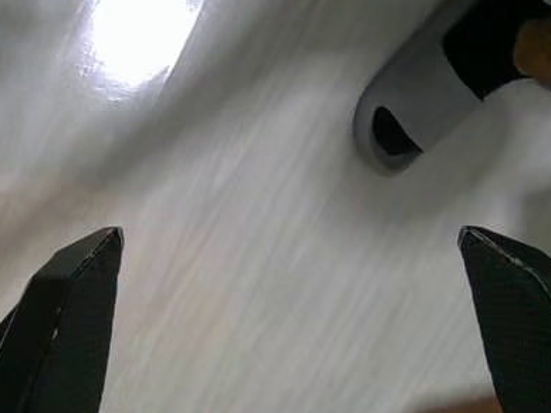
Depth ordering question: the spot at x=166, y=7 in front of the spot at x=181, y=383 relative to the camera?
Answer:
Yes.
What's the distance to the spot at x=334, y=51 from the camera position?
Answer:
Approximately 0.615 m.
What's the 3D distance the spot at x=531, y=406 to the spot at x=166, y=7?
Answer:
Approximately 0.528 m.
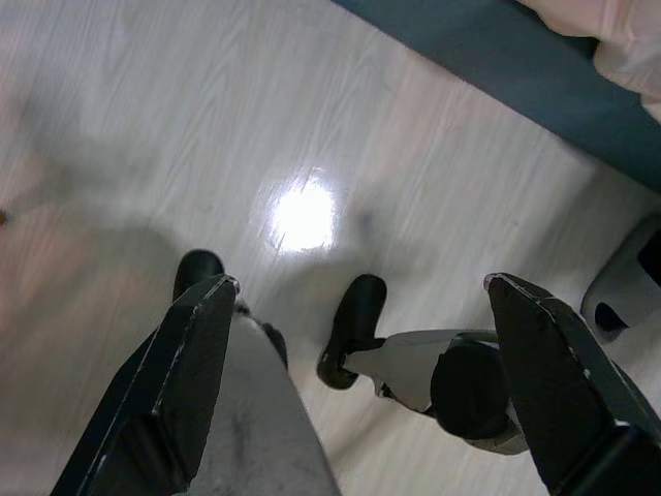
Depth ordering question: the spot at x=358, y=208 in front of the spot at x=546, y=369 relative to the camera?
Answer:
No.
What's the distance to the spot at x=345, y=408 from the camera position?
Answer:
Approximately 0.673 m.
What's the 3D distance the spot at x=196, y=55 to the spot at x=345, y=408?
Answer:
Approximately 0.562 m.
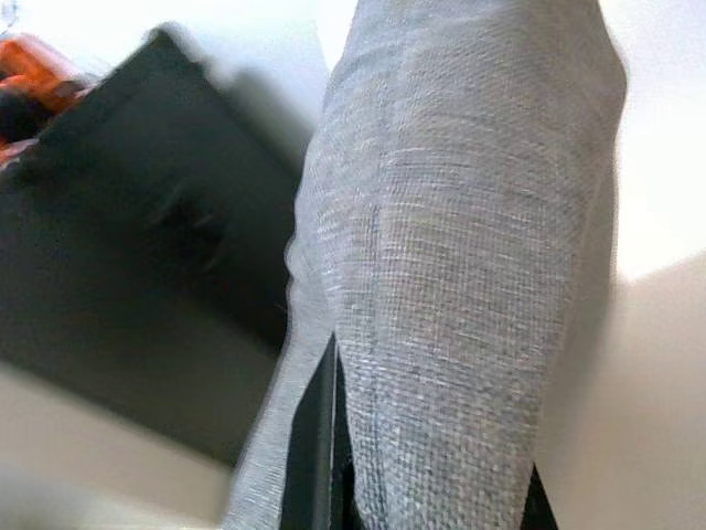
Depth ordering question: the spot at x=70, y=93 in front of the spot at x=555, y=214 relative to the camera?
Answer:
No.
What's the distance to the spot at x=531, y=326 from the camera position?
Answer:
Approximately 0.068 m.
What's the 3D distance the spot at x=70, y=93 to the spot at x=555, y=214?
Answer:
Approximately 0.578 m.
